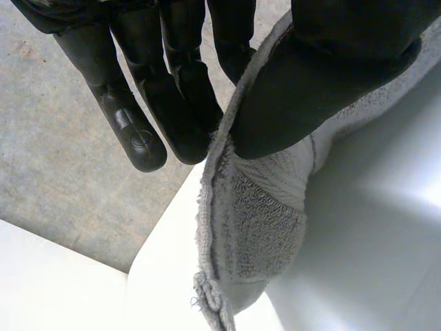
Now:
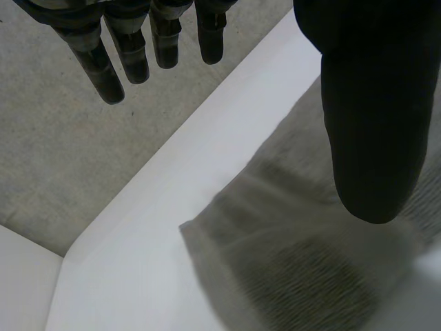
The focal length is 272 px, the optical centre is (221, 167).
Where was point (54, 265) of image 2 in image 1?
[121, 282]
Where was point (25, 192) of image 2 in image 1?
[85, 215]
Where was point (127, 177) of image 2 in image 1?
[175, 187]
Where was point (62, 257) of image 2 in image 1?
[127, 273]
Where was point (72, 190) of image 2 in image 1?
[126, 208]
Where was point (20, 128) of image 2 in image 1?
[73, 156]
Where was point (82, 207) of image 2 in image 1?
[138, 223]
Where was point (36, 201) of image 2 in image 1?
[96, 222]
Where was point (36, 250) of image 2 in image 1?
[103, 269]
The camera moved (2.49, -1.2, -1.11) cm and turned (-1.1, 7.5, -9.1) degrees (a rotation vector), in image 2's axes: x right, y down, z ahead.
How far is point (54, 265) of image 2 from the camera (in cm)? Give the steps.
In image 1: (121, 282)
Lens distortion: small
Corrected for the turn = (121, 282) rotated by (1.1, -7.5, 9.1) degrees = (61, 262)
Disparity in x = 61 - 54 = 7 px, too small to triangulate
Depth ≈ 57.2 cm
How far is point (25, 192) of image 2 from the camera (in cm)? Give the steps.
In image 1: (85, 215)
Lens distortion: small
Corrected for the turn = (85, 215) rotated by (1.1, -7.5, 9.1) degrees = (31, 187)
Disparity in x = 31 - 25 = 6 px, too small to triangulate
Depth ≈ 57.4 cm
